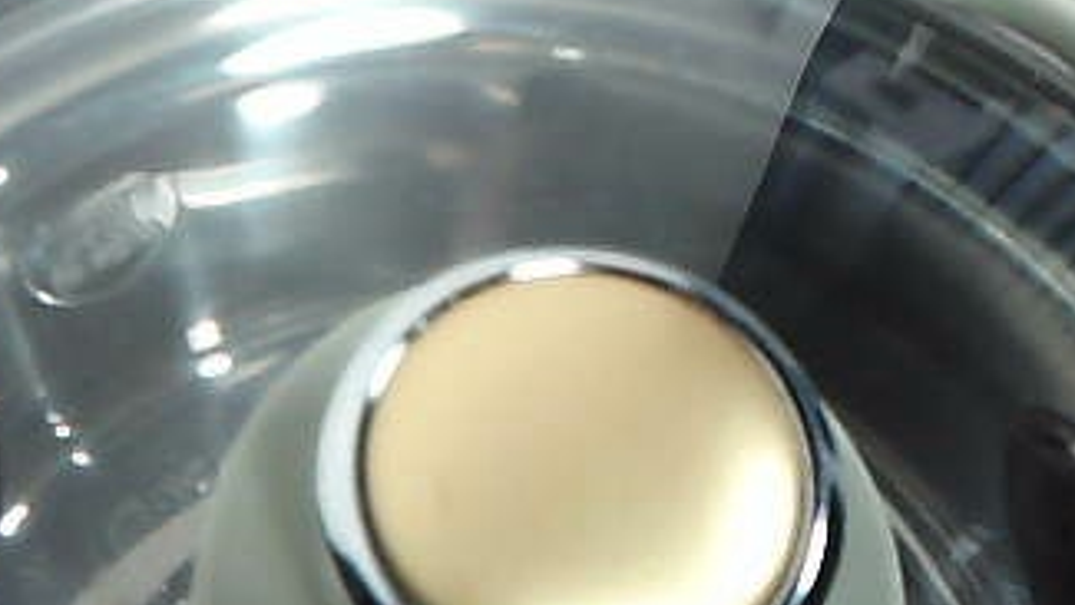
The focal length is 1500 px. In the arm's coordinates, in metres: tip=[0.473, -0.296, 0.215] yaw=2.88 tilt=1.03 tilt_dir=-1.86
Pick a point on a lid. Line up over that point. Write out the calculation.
Lid: pixel (71, 216)
Where the gripper would land: (503, 467)
Error right in the picture: about -0.061 m
Error up in the picture: about 0.071 m
Picture right, in the arm's axes = (cos(yaw), sin(yaw)) = (cos(2.88), sin(2.88)) = (-0.966, 0.259)
Picture up, in the arm's axes = (-sin(yaw), cos(yaw)) = (-0.259, -0.966)
Move = error right * picture right + error up * picture up = -0.061 * (-0.966, 0.259) + 0.071 * (-0.259, -0.966) = (0.041, -0.084) m
Goal = tip + move = (0.473, -0.296) + (0.041, -0.084) = (0.514, -0.380) m
Distance to move = sqrt(0.041^2 + (-0.084)^2) = 0.093 m
Lined up before moving (within 0.02 m)? 0.093 >= 0.02, so no
